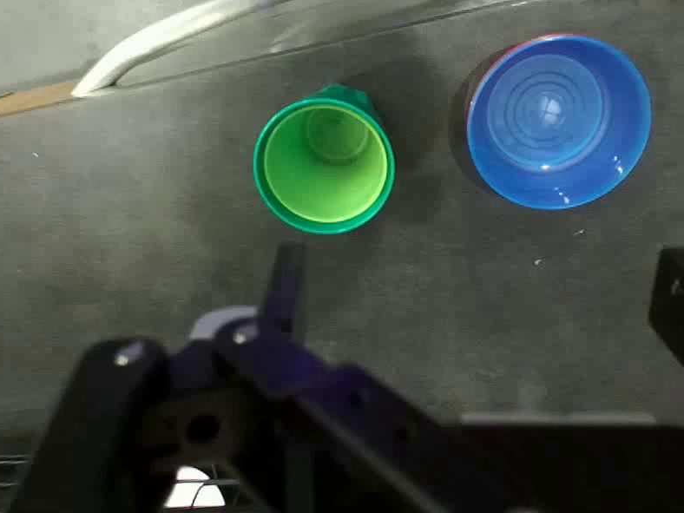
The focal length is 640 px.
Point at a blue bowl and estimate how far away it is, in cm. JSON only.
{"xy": [559, 108], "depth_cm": 46.3}
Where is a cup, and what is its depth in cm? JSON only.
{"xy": [324, 160], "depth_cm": 47.5}
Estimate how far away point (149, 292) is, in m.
0.554
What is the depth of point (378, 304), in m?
0.542
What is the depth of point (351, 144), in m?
0.472
